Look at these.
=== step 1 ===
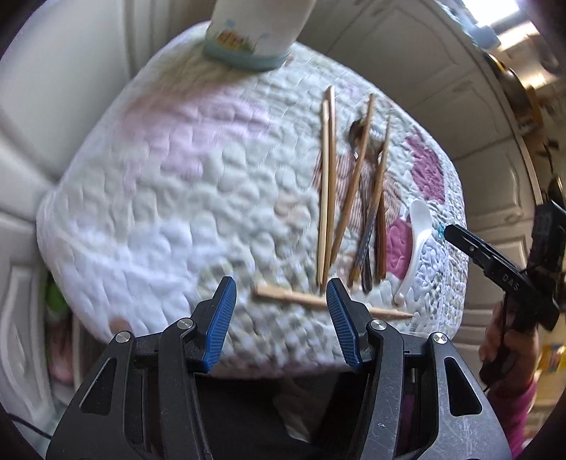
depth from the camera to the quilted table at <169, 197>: 150 mm
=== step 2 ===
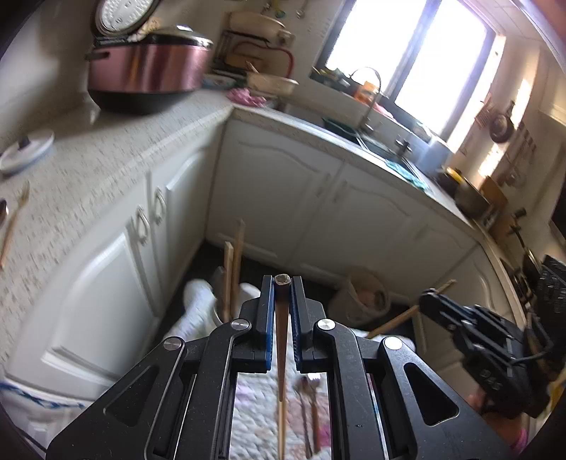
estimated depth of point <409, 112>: 1099 mm
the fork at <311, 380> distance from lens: 367 mm
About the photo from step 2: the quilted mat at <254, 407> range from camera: 303 mm
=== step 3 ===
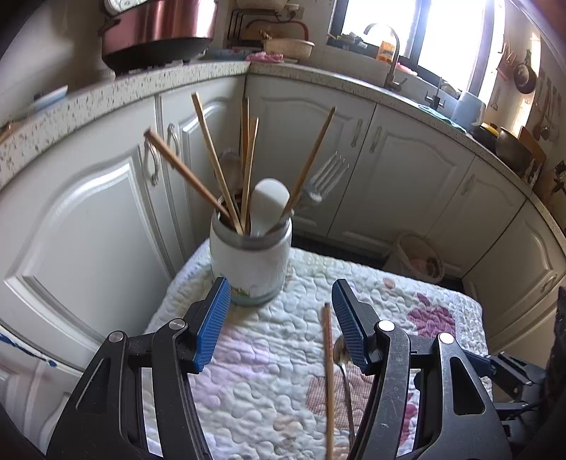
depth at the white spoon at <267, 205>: 250 mm
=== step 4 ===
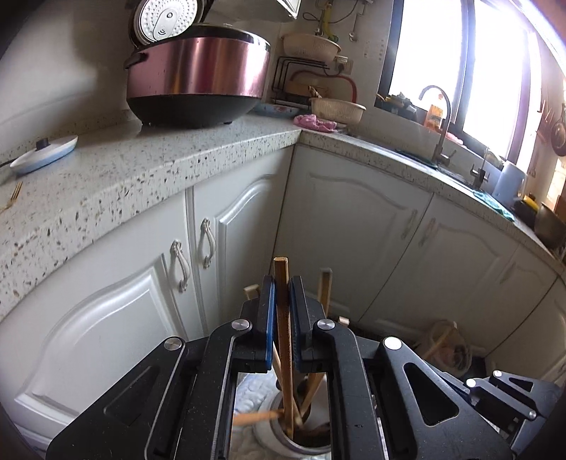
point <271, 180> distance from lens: 571 mm
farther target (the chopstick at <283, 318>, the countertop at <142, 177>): The countertop
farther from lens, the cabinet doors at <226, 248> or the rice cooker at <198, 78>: The cabinet doors
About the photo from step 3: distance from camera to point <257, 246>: 212 mm
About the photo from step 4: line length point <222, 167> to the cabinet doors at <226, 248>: 210 mm
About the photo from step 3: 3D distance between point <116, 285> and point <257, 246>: 345 mm
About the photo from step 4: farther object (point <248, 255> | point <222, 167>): Point <248, 255>
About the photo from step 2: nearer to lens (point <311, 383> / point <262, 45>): Point <311, 383>
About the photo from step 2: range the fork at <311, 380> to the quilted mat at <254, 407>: 130 mm
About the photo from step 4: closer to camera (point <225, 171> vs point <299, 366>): Point <299, 366>
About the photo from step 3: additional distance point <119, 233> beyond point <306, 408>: 133 mm
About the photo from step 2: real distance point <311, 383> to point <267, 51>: 1422 mm
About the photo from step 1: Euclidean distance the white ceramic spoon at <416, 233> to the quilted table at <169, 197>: 273 mm
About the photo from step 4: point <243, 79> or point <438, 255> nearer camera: Point <243, 79>
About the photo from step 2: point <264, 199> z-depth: 904 mm
